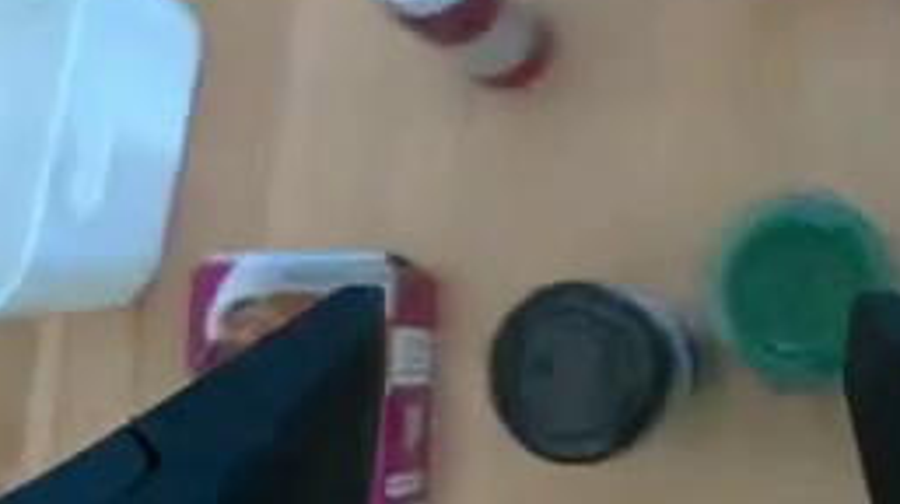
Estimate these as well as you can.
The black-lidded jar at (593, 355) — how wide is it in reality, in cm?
Something like 4.6 centimeters.
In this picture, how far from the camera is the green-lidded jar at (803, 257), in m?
Depth: 0.262 meters.
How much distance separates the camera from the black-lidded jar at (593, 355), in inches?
Somewhere near 10.8 inches.
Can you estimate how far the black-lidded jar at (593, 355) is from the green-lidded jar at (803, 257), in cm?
Roughly 5.5 centimeters.
